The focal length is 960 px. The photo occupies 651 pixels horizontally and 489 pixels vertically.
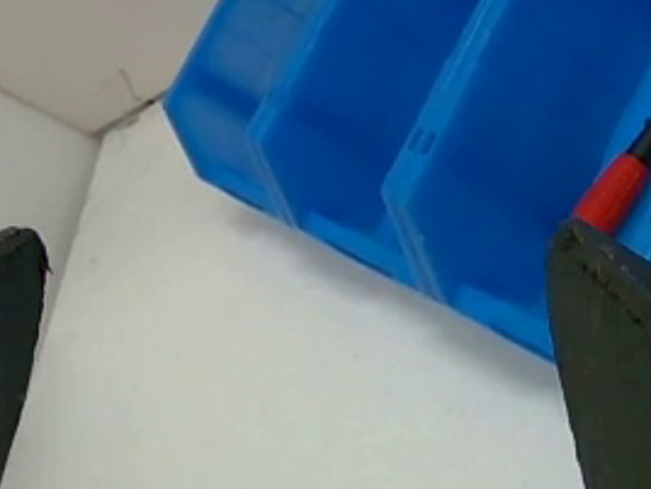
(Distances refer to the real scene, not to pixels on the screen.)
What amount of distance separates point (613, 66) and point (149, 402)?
1.485ft

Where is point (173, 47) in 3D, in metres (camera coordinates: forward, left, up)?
(0.916, 0.147, 0.191)

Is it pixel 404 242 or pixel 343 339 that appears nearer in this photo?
pixel 404 242

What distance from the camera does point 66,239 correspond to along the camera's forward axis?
1.03m

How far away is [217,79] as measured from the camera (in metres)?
0.71

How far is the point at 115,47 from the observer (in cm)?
92.8

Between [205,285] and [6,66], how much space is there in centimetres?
37.5

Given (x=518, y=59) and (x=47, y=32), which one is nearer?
(x=518, y=59)

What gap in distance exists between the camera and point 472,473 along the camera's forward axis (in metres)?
0.51

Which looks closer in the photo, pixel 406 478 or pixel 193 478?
pixel 406 478

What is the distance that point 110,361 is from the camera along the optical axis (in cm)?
84.9

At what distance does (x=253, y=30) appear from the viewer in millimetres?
716

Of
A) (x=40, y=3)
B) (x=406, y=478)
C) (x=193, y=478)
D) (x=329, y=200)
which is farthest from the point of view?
(x=40, y=3)

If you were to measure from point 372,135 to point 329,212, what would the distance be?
0.187 feet

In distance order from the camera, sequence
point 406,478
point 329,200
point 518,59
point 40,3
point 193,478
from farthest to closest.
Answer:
point 40,3 → point 193,478 → point 329,200 → point 406,478 → point 518,59

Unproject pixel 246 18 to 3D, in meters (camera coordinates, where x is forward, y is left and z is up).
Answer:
(0.711, 0.060, 0.171)

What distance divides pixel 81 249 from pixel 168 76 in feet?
0.65

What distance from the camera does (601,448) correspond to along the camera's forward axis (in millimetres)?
123

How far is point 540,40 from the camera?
1.548ft

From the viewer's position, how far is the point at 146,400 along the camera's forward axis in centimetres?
77.8

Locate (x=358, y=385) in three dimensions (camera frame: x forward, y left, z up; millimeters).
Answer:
(603, -20, -84)

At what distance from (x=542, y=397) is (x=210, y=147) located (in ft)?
1.10

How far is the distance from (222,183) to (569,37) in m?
0.31
